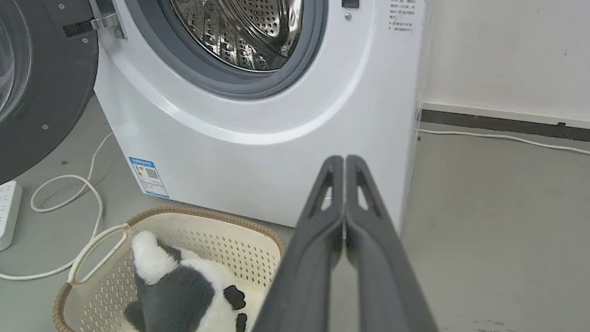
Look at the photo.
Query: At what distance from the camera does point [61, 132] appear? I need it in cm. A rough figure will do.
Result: 59 centimetres
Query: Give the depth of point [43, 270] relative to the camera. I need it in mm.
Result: 750 millimetres
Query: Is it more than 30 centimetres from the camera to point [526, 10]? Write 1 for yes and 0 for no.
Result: 1
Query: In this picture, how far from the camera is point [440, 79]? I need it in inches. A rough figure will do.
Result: 37 inches
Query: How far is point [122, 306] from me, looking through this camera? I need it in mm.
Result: 616 millimetres
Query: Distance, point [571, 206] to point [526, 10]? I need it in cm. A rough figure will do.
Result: 48 centimetres
